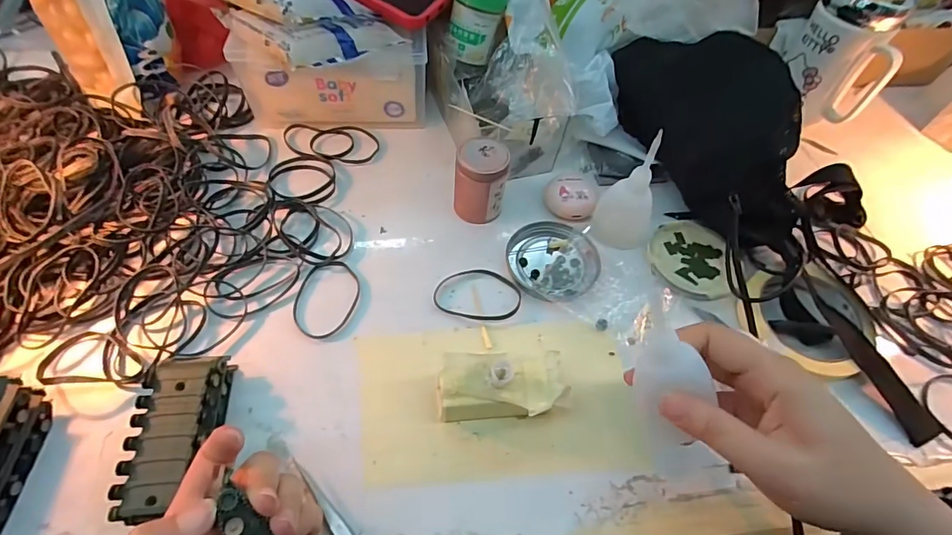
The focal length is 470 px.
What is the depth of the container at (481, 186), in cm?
41.1
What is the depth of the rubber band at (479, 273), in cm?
38.0
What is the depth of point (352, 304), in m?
0.364
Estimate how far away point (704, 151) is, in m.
0.390
